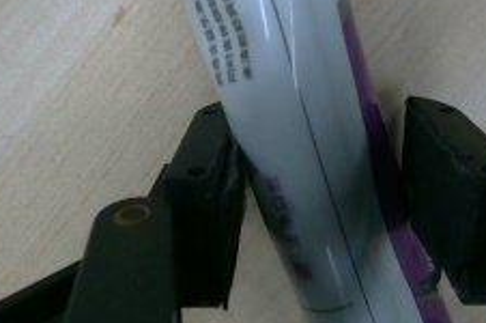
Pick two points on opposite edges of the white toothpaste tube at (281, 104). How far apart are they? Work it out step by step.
Physical span ≈ 2.5 cm
Edges: (230, 121), (367, 76)
Apparent span = √((367 − 230)² + (121 − 76)²) = 144 px
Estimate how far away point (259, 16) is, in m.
0.074
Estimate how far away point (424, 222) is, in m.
0.083
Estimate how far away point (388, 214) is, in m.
0.082
